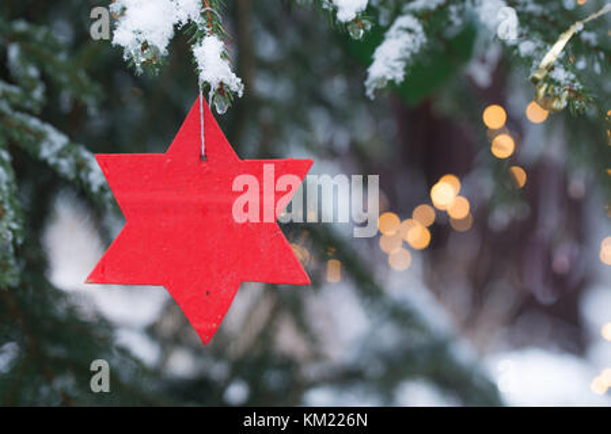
How much does the hanging string @ (201, 91) measure along its longest side?
Options: 60 mm | 124 mm

60 mm

Would you mind estimating how wide the red star ornament @ (198, 223) is?
Options: 49 mm | 153 mm | 87 mm

87 mm

